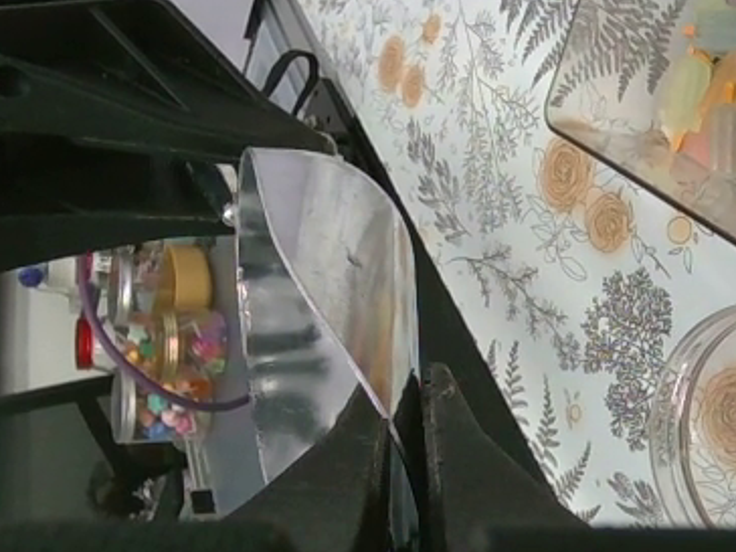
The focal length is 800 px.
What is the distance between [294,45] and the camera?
2.422ft

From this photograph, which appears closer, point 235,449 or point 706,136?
point 706,136

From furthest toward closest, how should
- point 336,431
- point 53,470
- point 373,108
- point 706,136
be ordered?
point 53,470 > point 373,108 > point 706,136 > point 336,431

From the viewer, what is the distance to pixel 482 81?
0.454 meters

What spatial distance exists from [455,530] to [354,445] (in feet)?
0.100

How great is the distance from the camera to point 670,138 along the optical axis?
0.317 meters

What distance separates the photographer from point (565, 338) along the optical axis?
37.7 cm

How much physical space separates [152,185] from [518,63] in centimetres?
25.8

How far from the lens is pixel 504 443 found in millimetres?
417

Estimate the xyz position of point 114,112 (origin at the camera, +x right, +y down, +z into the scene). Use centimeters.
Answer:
(-6.3, -4.1, 20.3)

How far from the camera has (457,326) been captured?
463 mm

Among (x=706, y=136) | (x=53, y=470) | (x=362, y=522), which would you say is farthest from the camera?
(x=53, y=470)

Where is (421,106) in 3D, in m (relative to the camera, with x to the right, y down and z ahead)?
(0.035, -0.111, 0.517)

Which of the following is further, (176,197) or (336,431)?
(176,197)

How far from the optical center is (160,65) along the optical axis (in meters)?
0.234

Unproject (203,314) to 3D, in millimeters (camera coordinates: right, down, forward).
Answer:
(-182, 43, 899)

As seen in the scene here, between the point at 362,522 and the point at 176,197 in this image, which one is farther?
the point at 176,197

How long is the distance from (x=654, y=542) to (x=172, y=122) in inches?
7.54

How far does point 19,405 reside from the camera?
154.0 cm

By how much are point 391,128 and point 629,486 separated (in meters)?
0.305

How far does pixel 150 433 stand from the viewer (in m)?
0.908

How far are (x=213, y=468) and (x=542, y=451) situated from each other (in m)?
0.588

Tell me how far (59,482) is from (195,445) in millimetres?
652
